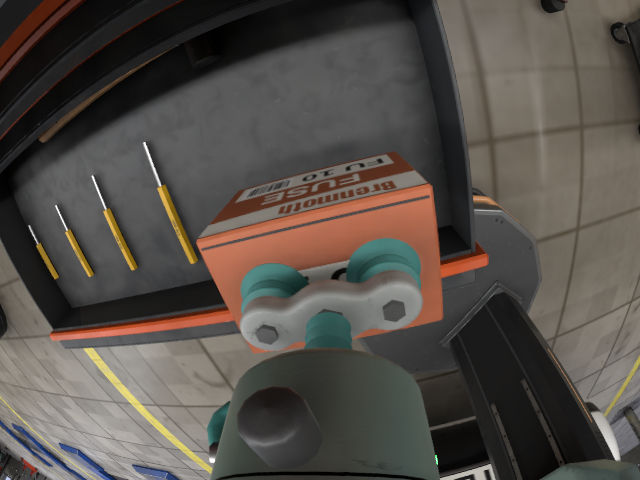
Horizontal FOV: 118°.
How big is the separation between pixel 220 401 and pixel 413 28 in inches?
65.36

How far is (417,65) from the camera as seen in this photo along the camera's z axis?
284mm

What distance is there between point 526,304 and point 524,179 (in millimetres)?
401

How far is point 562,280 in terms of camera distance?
3.342ft

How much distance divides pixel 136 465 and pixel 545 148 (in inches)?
149.65

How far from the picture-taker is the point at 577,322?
1130 millimetres

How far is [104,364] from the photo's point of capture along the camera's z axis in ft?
4.416

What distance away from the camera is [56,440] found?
2.346m

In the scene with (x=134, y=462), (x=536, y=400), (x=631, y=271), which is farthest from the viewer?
(x=134, y=462)

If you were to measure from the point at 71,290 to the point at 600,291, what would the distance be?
1914mm

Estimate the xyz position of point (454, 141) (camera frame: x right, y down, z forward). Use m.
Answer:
(0.133, -0.097, 0.277)

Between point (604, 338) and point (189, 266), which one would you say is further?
point (604, 338)

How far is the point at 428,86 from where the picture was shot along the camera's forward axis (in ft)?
0.964

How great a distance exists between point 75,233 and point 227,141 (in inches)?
12.08

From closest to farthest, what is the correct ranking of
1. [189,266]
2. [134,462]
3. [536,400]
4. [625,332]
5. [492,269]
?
1. [189,266]
2. [536,400]
3. [492,269]
4. [625,332]
5. [134,462]

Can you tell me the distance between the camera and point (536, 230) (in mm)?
925

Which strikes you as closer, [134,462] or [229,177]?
[229,177]

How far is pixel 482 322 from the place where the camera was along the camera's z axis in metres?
0.706

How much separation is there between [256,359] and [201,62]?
3.892 feet

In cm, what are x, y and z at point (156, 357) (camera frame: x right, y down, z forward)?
(-77.9, 56.0, 126.7)

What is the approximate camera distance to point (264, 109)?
1.023 feet

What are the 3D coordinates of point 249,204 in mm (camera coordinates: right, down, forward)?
(-35, -18, 150)

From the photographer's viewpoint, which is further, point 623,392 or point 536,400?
point 623,392
